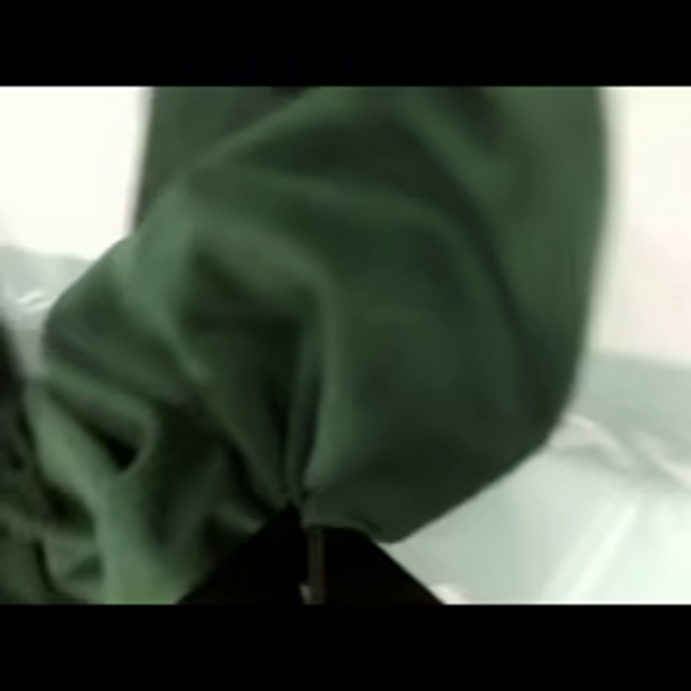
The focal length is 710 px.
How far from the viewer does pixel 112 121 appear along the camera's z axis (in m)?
0.198

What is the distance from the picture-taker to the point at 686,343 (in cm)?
12.5

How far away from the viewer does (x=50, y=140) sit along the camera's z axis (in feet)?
0.718

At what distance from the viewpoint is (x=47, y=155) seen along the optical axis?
223 millimetres

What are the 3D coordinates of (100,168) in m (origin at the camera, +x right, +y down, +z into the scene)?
(-0.059, -0.064, 0.210)

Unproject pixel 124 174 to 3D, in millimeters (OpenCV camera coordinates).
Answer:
(-51, -61, 204)

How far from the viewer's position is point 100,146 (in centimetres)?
20.6

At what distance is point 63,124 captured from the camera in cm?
21.1

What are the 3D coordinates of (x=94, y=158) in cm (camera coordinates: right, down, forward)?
(-6.1, -6.7, 21.0)

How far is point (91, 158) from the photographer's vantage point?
0.211 metres

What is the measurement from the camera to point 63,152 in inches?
8.57

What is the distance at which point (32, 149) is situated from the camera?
0.745 feet

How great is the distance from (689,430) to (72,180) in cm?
18.4
